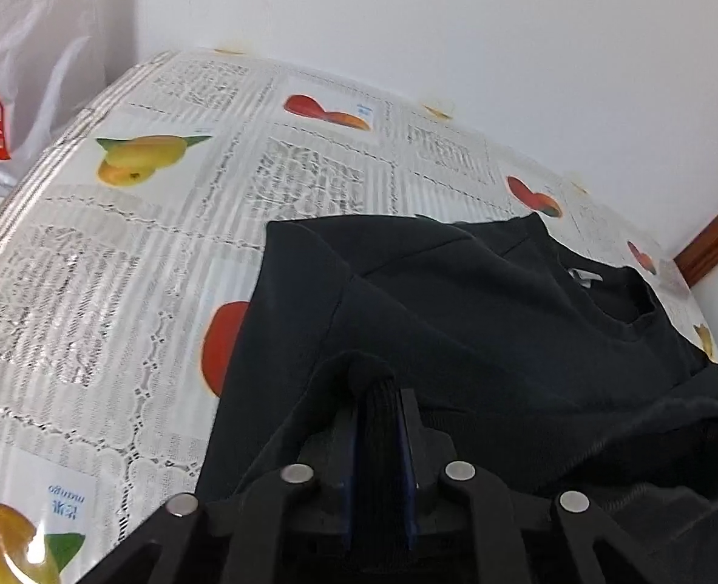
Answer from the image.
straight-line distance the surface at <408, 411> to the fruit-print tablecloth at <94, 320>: 5.6 inches
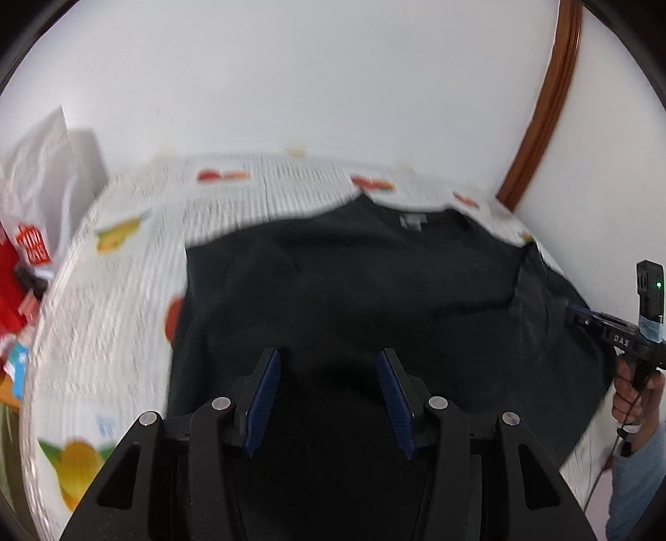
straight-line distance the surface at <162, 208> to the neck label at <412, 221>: 11.9 inches
